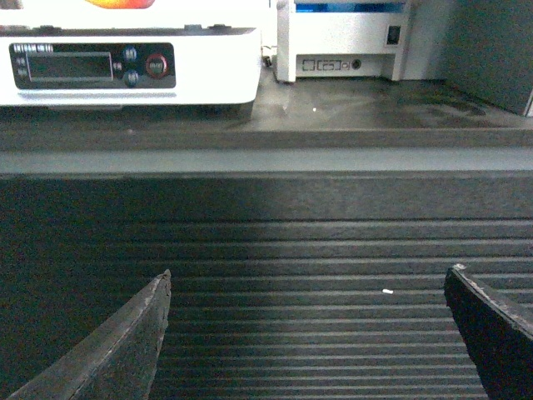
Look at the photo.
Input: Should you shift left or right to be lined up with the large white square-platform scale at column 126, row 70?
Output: Left
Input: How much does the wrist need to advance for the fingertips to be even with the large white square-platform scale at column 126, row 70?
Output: 0.216 m
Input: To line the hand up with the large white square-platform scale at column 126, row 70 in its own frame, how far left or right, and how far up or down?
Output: 0.133 m to the left, 0.029 m up
